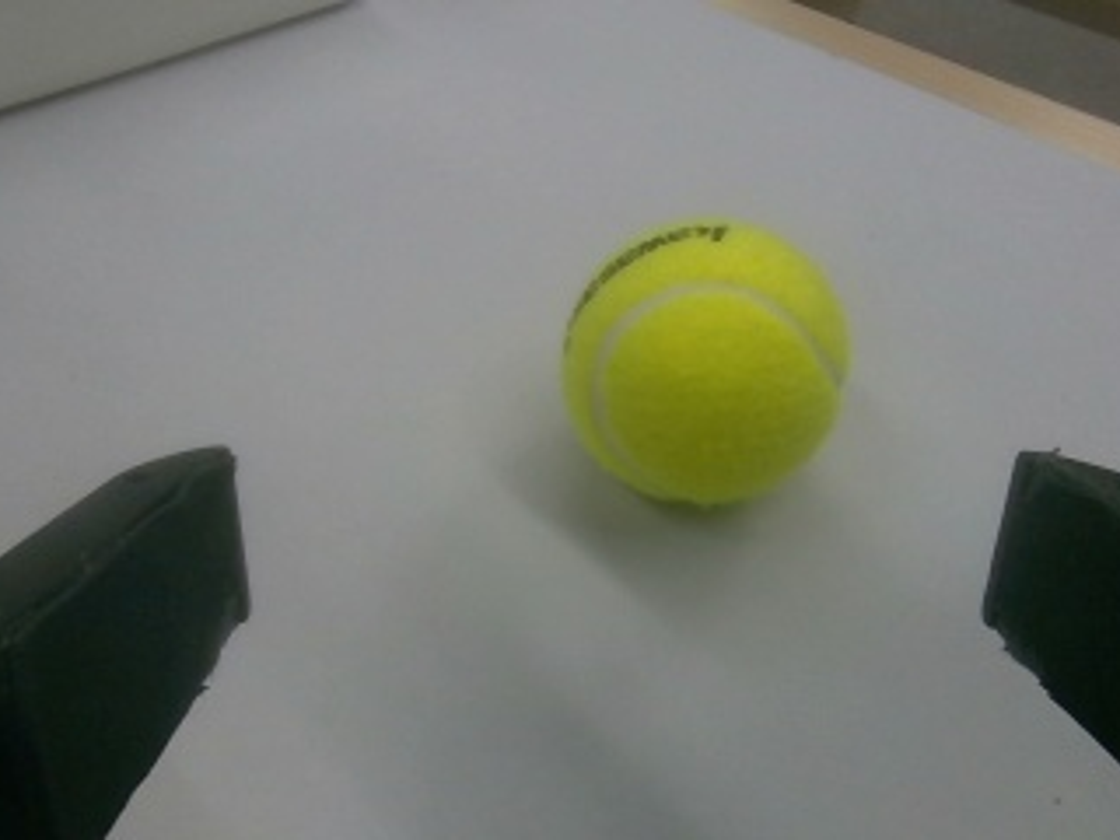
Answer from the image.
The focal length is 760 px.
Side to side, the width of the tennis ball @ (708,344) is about 62 mm.
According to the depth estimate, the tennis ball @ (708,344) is 156 mm from the camera.
